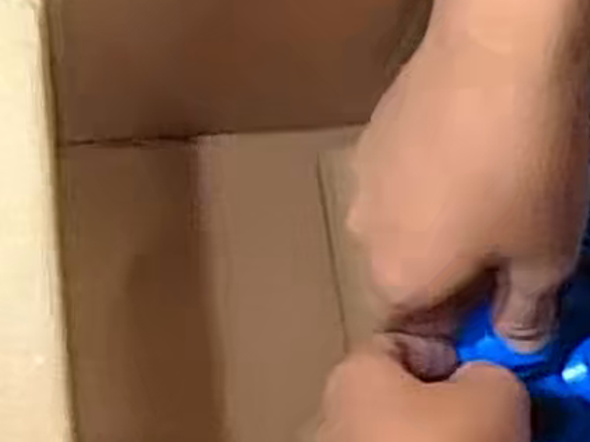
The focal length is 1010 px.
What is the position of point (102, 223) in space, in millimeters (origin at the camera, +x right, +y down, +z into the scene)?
(-75, 1, 388)

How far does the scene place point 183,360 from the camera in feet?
1.251

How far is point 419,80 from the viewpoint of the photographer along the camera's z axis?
0.990 feet

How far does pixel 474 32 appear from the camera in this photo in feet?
0.921

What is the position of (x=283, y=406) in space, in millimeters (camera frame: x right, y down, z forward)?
(-4, 71, 384)

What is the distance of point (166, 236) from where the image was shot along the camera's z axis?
39.2 centimetres

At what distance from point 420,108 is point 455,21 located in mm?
26

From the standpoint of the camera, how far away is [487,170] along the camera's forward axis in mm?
288

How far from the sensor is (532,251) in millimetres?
309

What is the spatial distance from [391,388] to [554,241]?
0.063 meters

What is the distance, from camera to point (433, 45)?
11.67 inches

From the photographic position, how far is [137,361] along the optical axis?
377 millimetres

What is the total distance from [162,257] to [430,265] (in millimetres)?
121

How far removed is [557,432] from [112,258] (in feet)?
0.564

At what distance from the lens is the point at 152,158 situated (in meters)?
0.402

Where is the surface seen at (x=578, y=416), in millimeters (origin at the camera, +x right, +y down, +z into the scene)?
(96, 68, 362)
